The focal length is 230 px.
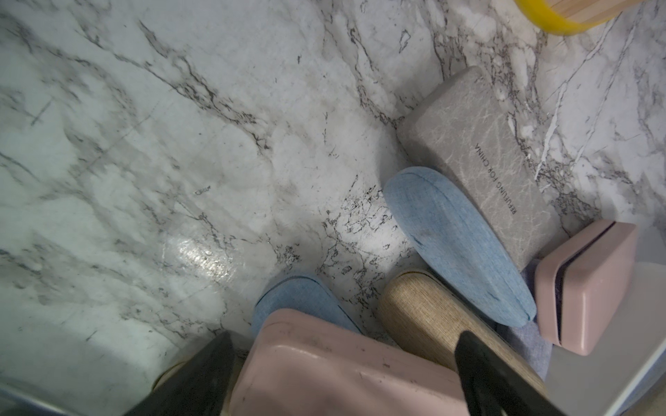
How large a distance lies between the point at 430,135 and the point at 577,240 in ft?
0.612

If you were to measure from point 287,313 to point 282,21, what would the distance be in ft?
0.600

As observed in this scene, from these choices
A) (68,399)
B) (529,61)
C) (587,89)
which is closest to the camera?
(68,399)

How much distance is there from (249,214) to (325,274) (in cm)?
7.7

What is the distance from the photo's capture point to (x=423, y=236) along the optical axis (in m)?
0.174

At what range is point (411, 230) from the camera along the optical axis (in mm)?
178

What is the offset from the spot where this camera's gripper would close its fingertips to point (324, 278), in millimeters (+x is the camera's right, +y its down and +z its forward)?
(-12, 3, 103)

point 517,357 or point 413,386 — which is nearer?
point 413,386

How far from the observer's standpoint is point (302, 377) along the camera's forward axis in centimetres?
13.2

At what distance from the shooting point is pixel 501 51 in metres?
0.202

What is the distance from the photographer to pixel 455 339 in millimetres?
182

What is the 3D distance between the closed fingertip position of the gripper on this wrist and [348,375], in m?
0.059

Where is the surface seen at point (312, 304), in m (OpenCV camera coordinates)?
(-0.019, 0.062, 0.167)

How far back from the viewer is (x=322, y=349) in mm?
134

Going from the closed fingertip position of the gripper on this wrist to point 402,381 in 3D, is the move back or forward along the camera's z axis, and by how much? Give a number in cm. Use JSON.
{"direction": "forward", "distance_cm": 5.0}

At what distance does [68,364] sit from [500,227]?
0.334m

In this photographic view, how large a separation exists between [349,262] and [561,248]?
18.8cm

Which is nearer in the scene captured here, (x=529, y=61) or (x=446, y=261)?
(x=446, y=261)

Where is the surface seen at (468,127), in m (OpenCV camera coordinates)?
(0.093, -0.057, 0.169)

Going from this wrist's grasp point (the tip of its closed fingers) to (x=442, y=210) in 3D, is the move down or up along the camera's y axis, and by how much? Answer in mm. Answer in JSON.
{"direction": "up", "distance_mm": 51}

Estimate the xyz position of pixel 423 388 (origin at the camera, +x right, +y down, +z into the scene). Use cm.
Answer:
(5.3, 10.5, 14.7)

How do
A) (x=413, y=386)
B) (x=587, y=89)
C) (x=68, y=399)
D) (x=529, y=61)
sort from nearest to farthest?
(x=413, y=386), (x=68, y=399), (x=529, y=61), (x=587, y=89)

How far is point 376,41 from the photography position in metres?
0.177

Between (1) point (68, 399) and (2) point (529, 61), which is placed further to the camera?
(2) point (529, 61)

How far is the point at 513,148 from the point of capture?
7.10 inches

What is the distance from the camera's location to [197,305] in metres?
0.178

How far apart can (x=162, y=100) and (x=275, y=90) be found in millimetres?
72
